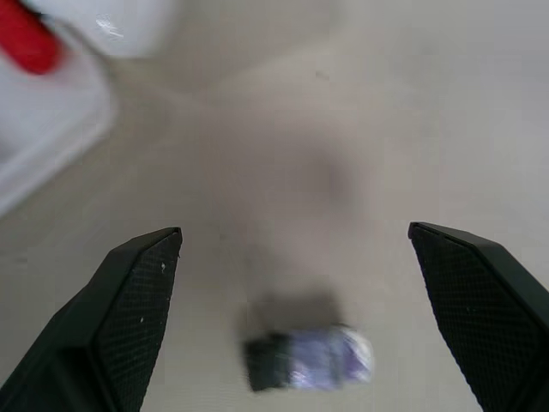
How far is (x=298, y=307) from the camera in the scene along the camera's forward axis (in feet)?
0.385

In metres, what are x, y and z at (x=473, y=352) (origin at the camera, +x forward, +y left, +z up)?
(0.072, -0.044, -0.032)

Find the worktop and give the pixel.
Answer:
(343, 112)

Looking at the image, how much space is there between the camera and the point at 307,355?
109 mm

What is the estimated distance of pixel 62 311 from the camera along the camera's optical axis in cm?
6.2

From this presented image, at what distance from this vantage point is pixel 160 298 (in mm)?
85

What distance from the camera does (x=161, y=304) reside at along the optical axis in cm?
8.5

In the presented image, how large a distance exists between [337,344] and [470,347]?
45 mm

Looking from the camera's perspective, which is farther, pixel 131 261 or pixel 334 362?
pixel 334 362

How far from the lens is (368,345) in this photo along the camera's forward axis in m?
0.114

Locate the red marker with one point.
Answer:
(27, 39)

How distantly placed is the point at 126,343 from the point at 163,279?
0.079 ft

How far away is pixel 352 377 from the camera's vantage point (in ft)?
0.357

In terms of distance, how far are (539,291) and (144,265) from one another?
0.078 m

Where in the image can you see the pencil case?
[47,129]

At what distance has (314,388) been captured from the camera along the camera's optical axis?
0.365 feet

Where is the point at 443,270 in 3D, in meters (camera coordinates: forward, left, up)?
(0.085, -0.044, -0.016)

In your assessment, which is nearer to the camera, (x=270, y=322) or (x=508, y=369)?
(x=508, y=369)

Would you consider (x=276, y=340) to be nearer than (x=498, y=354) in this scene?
No

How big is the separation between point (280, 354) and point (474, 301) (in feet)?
0.202
